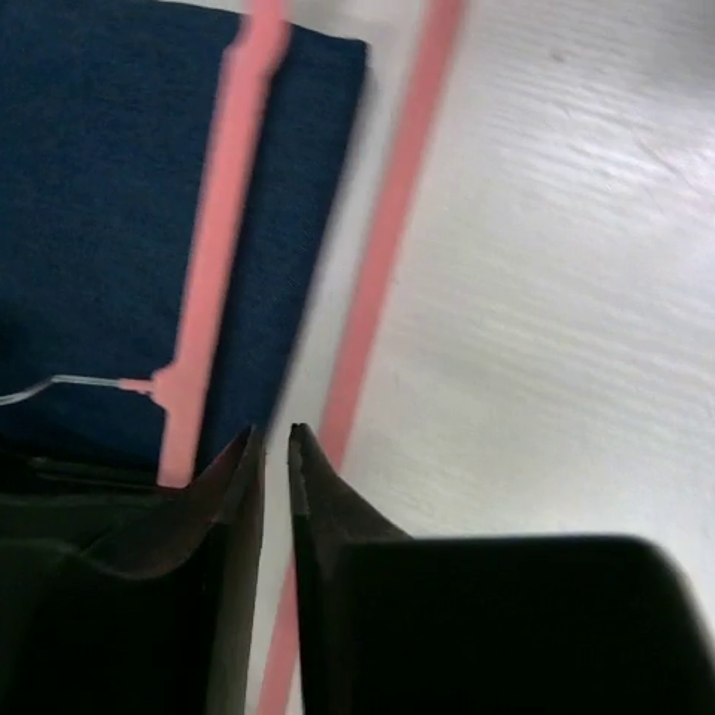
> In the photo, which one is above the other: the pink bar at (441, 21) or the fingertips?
the pink bar at (441, 21)
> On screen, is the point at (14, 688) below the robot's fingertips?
yep
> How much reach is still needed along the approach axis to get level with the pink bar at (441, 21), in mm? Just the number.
136
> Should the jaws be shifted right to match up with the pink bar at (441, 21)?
yep
